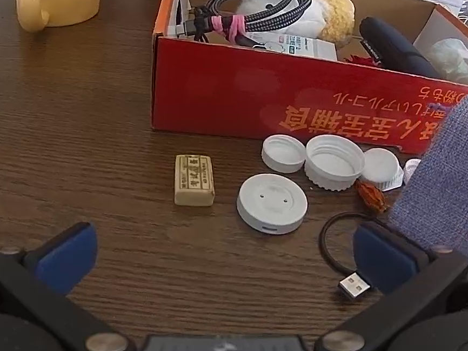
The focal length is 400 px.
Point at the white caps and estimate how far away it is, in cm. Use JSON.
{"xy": [331, 157], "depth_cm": 25.9}
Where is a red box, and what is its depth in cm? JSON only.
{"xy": [282, 95], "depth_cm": 25.9}
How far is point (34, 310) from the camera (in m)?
0.065
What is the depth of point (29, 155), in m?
0.239
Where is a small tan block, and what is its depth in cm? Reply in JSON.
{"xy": [194, 180], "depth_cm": 22.8}
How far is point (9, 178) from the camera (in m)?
0.221
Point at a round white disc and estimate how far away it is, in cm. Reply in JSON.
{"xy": [272, 202], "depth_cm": 22.7}
